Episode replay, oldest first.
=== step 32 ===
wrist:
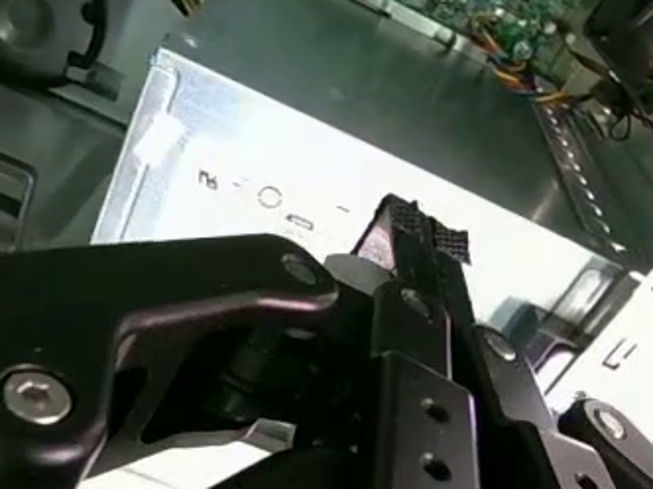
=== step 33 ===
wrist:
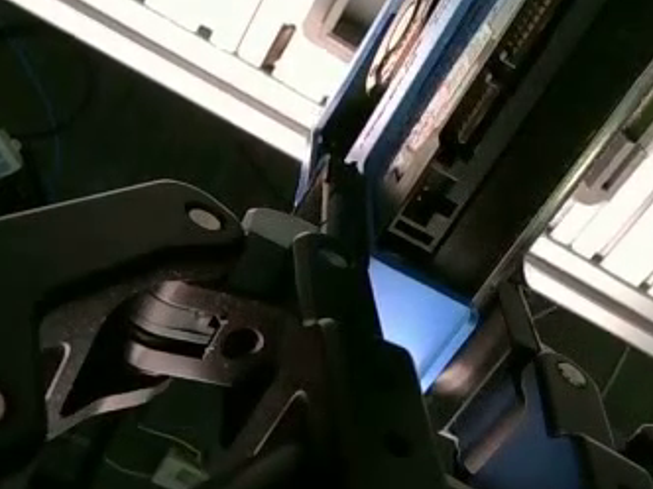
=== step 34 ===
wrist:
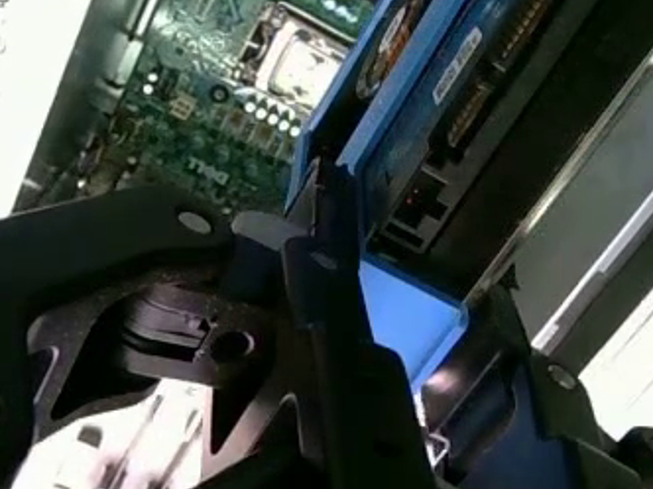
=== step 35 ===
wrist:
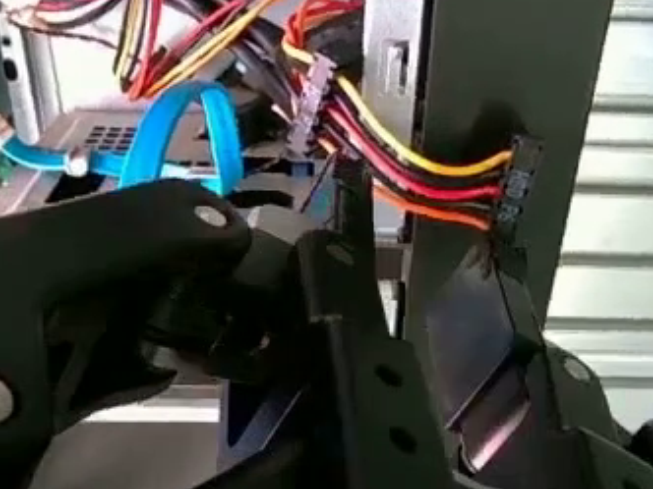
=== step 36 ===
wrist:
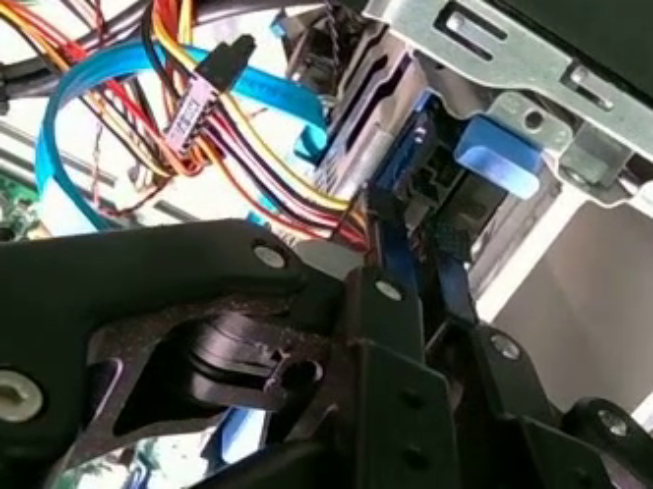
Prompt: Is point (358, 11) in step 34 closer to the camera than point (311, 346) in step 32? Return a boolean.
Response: false

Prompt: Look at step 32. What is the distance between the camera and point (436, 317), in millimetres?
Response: 118

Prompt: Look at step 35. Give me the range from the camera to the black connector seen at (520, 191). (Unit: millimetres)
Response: 158

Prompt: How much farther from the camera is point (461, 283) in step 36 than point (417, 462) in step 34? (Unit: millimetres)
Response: 59

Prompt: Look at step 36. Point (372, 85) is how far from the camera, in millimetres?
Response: 206

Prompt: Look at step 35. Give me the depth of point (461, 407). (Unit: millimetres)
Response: 131

